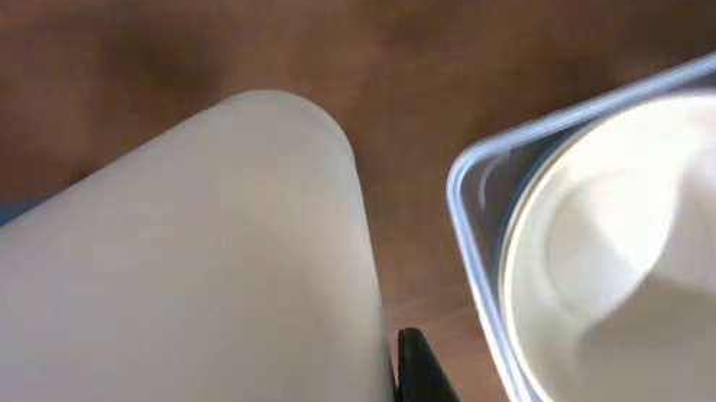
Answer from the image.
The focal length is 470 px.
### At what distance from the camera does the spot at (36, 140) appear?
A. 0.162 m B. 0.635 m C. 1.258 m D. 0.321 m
D. 0.321 m

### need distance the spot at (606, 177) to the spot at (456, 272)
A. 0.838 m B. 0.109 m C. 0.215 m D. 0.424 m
B. 0.109 m

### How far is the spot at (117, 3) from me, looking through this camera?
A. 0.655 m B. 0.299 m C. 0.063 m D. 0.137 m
B. 0.299 m

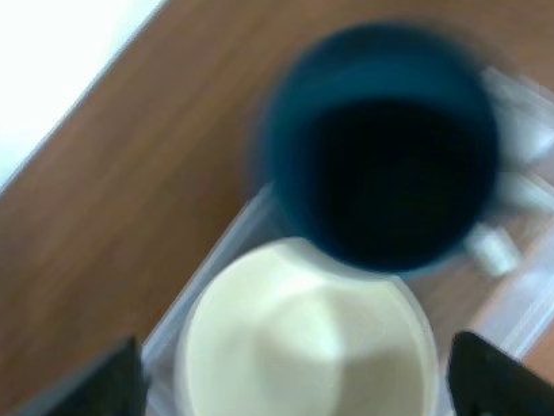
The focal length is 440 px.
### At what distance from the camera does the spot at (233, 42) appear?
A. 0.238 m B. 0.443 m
B. 0.443 m

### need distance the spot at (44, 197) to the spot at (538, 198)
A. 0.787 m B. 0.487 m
B. 0.487 m

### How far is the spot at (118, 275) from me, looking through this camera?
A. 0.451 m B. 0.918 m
A. 0.451 m

